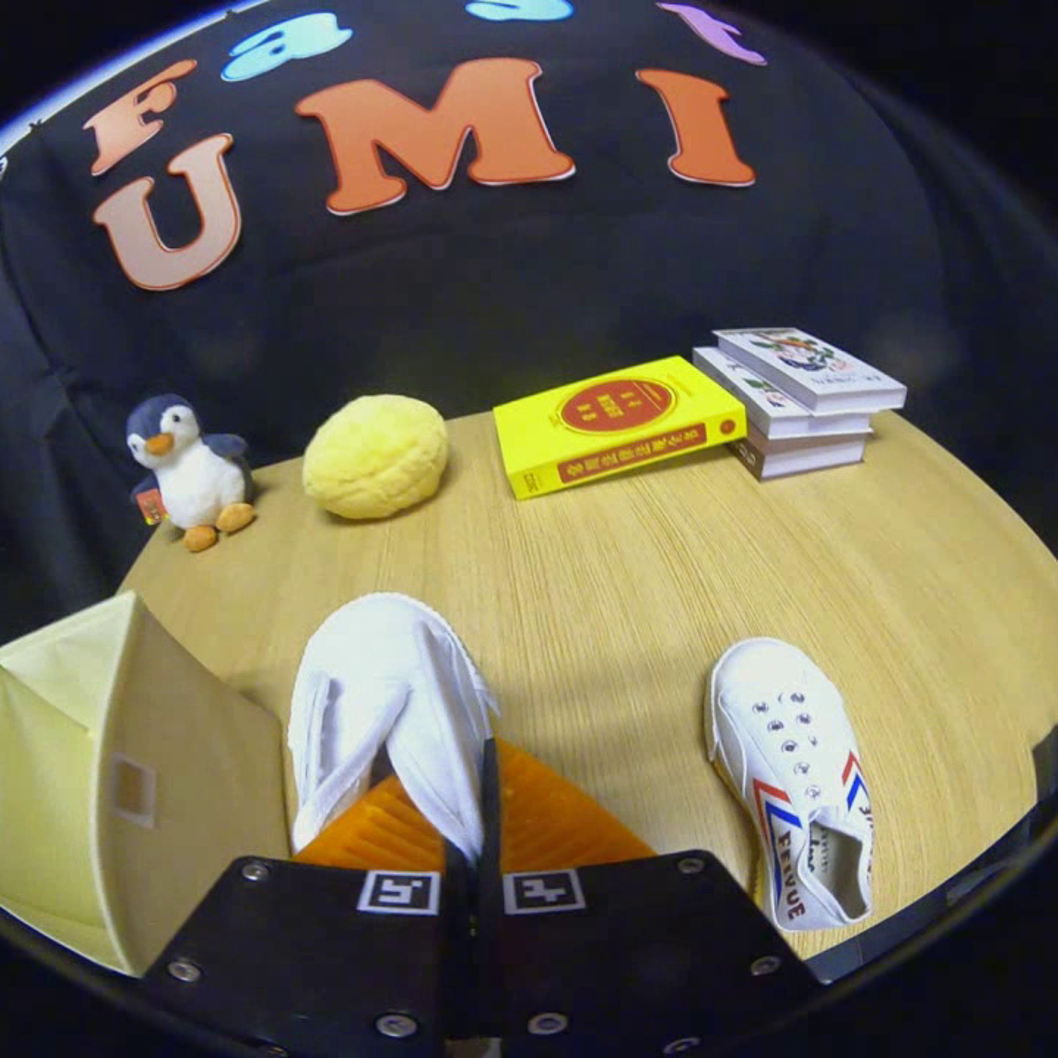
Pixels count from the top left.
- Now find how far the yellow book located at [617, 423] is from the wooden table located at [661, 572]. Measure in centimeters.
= 19.7
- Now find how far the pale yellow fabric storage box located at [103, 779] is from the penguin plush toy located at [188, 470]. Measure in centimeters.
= 50.4
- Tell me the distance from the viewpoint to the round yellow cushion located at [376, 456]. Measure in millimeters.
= 464
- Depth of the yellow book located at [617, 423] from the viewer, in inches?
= 18.7
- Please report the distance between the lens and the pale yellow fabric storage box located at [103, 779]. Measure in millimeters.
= 134
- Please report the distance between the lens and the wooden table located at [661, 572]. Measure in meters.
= 0.382
